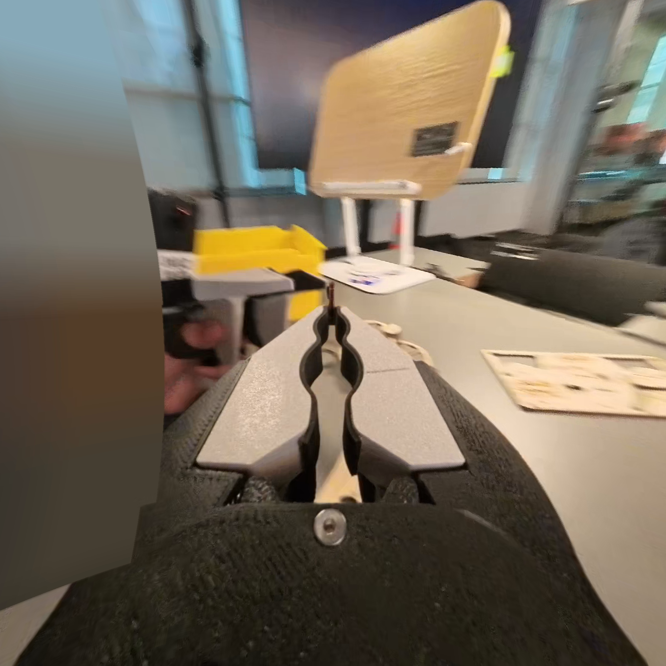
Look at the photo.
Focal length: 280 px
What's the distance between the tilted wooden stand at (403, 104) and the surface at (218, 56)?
2.59m.

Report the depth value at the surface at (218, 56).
2.11m.

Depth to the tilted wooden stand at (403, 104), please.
0.44m.

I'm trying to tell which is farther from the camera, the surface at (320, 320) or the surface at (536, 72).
The surface at (536, 72).

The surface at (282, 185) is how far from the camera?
2.68m.

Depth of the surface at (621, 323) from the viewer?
0.40m.

